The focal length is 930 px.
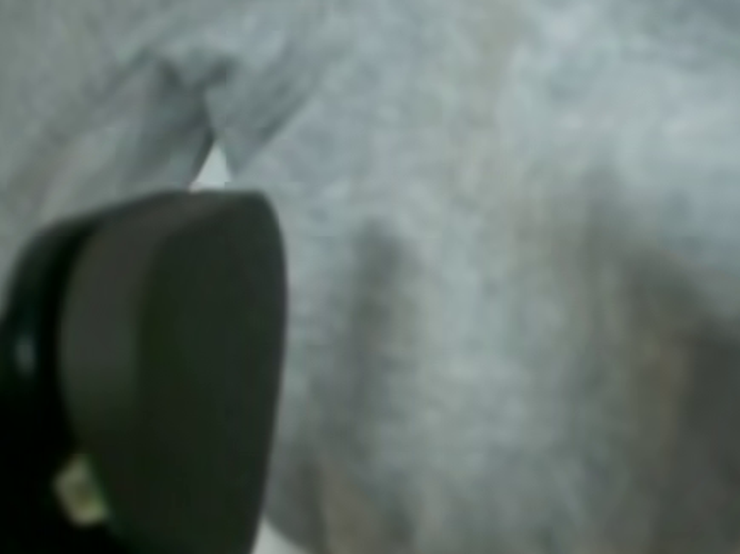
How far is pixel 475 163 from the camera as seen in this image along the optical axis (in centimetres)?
16.2

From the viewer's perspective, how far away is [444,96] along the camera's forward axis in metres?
0.173

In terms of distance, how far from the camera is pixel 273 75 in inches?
8.40

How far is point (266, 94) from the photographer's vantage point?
0.707ft

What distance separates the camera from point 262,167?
8.35 inches
